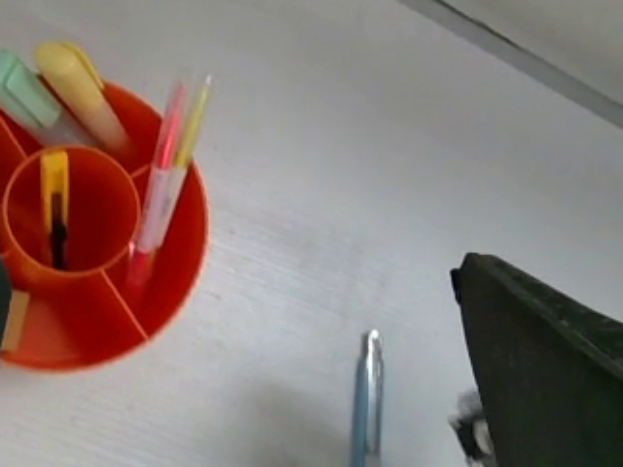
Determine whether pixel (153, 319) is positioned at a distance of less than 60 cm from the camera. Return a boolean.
true

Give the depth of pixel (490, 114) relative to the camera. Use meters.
approx. 0.620 m

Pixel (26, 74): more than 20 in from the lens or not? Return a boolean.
false

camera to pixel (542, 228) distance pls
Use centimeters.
approx. 62.8 cm

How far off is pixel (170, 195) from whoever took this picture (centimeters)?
approx. 39.5 cm

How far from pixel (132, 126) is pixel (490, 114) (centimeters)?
approx. 33.0 cm

